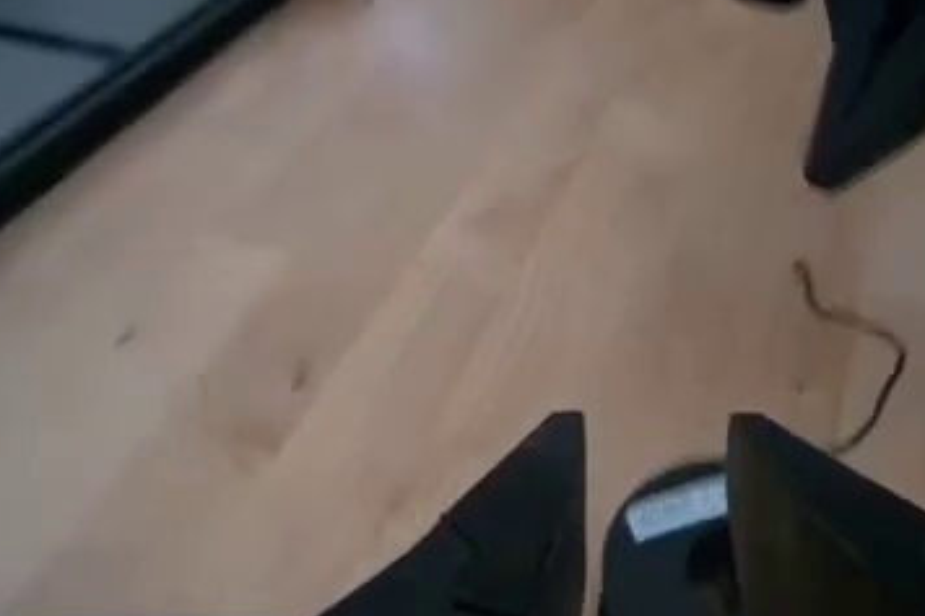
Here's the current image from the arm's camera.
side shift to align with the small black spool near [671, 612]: 0.010 m right
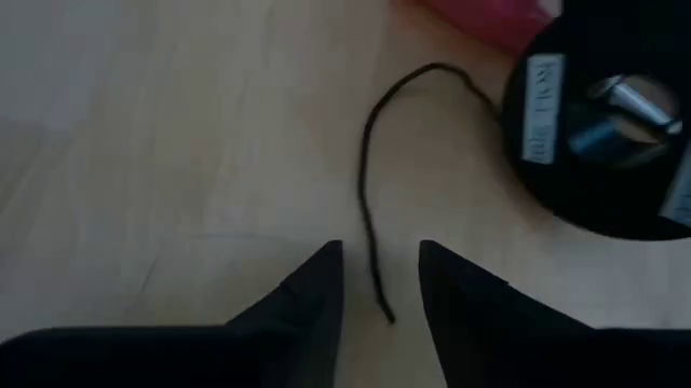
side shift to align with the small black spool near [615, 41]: 0.062 m right
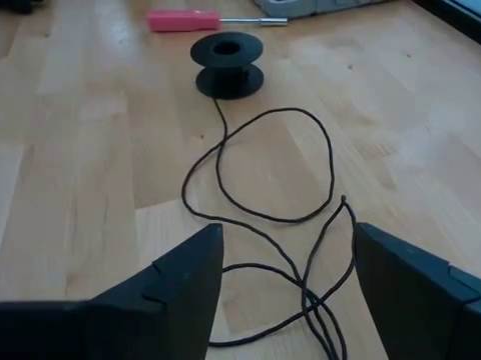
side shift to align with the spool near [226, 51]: 0.038 m left
